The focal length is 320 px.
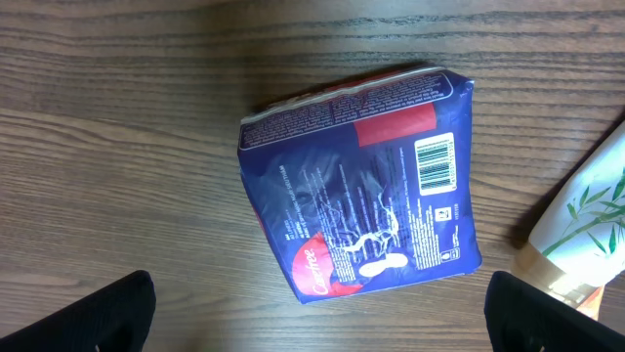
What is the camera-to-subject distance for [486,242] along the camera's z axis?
257 millimetres

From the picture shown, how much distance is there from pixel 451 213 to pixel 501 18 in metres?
0.112

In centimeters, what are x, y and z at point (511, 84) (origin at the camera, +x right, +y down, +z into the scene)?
(12.1, -5.6, 19.3)

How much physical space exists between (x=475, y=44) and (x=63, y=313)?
0.703 ft

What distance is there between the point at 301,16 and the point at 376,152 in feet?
0.293

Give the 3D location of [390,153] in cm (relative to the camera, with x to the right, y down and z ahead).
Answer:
(3.7, -1.2, 15.4)

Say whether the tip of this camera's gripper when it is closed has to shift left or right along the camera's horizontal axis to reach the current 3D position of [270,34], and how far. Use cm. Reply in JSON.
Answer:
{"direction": "left", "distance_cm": 2.4}

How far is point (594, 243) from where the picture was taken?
0.664 ft

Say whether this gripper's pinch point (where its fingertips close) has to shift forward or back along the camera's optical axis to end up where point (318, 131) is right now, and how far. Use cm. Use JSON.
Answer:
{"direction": "forward", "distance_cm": 5.9}

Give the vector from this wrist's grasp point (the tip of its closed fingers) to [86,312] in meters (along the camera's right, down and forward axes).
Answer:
(-0.048, -0.004, -0.027)

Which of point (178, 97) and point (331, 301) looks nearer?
point (178, 97)

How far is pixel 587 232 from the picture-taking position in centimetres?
20.7

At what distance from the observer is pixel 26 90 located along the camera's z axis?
0.201 metres

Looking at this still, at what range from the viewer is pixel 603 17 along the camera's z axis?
17.4cm

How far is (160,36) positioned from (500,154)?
0.230 meters

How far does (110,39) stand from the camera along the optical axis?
185 millimetres

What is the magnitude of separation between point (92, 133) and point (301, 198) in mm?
158

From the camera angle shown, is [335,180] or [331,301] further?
[331,301]

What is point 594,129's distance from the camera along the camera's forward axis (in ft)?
0.676

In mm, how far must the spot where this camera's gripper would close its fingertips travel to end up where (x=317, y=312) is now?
231

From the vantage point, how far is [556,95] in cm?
19.6

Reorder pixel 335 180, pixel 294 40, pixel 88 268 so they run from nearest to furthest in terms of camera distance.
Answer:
1. pixel 335 180
2. pixel 294 40
3. pixel 88 268

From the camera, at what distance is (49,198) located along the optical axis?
9.57 inches

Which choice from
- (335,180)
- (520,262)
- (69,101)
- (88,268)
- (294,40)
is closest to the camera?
(335,180)

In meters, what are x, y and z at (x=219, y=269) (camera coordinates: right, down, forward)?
(-0.083, 0.081, 0.278)

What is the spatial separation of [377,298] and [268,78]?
21.7cm

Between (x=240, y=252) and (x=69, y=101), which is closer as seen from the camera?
(x=69, y=101)
